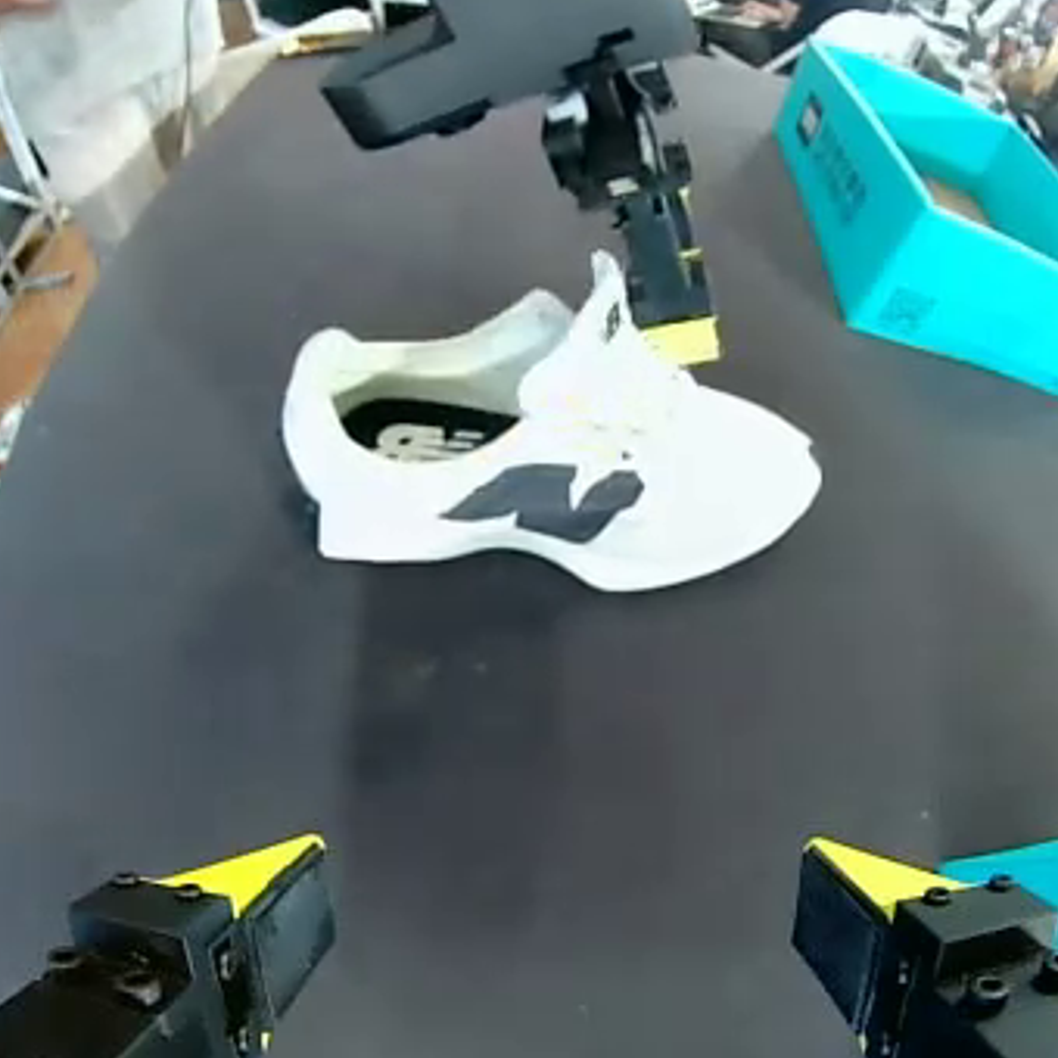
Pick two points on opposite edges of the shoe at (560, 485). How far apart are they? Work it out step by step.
Physical size ~ 14.9 cm
Edges: (509, 310), (588, 582)
Size in pixels = sqrt((588 - 509)**2 + (582 - 310)**2) = 283 px
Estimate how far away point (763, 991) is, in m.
0.295
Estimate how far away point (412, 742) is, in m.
0.321
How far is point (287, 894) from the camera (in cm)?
9.1
